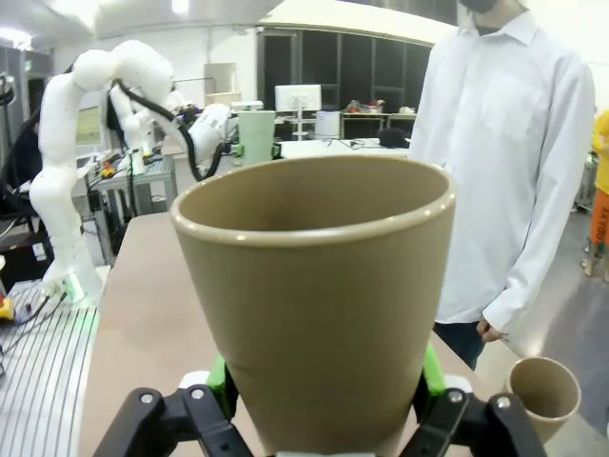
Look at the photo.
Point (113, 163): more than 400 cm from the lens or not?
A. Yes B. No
B.
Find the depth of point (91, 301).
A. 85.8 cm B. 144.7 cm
A.
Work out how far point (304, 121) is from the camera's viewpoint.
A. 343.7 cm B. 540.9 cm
B.
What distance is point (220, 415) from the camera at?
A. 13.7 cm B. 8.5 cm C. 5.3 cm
B.
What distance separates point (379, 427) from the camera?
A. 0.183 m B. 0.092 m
B.
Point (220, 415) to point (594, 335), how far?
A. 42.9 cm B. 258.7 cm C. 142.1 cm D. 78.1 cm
B.
